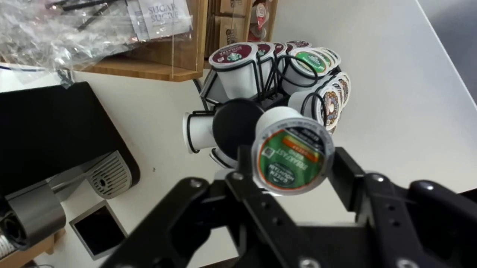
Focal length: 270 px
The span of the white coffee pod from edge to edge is 5 cm.
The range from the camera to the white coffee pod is 16 cm.
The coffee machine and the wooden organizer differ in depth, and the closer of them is the wooden organizer.
